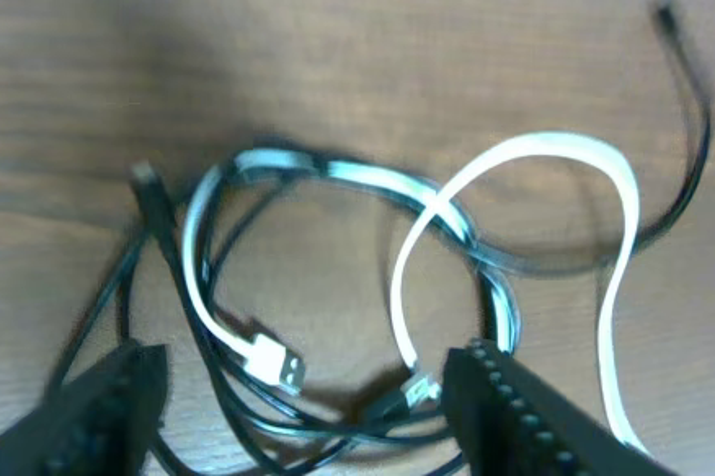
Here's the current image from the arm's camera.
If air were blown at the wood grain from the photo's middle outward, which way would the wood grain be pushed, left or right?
Left.

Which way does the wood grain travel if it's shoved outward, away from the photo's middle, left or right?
Left.

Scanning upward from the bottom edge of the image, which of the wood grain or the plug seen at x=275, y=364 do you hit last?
The wood grain.

